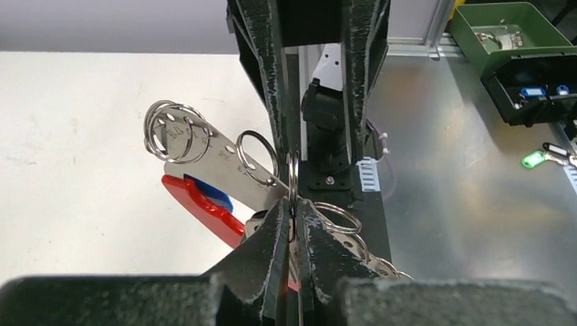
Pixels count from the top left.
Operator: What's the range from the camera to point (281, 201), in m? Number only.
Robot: 0.139
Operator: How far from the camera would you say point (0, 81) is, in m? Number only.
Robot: 0.770
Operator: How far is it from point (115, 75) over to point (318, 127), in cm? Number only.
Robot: 43.9
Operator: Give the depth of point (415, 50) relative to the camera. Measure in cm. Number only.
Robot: 85.8
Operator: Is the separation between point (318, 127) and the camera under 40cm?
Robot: No
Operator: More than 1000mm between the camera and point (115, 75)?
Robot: No
